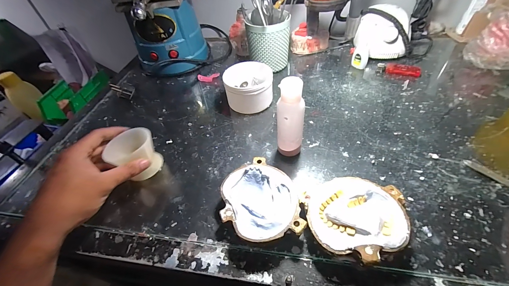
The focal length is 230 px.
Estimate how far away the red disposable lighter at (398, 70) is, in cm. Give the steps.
Opposite edges: (377, 66), (421, 72)
Actual span ≈ 9.5 cm
Apparent span = √((421 - 377)² + (72 - 66)²) = 44 px
Depth = focal length × actual span / apparent span = 230 × 9.5 / 44 = 49.7 cm
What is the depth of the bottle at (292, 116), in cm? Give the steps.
Opposite edges: (290, 76), (290, 156)
Actual span ≈ 11.4 cm
Apparent span = 156 - 76 = 80 px
Depth = focal length × actual span / apparent span = 230 × 11.4 / 80 = 32.8 cm
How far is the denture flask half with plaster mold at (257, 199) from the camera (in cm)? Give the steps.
Opposite edges: (221, 221), (306, 221)
Actual span ≈ 11.0 cm
Apparent span = 306 - 221 = 85 px
Depth = focal length × actual span / apparent span = 230 × 11.0 / 85 = 29.8 cm
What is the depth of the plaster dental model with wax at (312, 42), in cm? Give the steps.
Opposite edges: (290, 38), (329, 38)
Actual span ≈ 9.7 cm
Apparent span = 329 - 290 = 39 px
Depth = focal length × actual span / apparent span = 230 × 9.7 / 39 = 57.2 cm
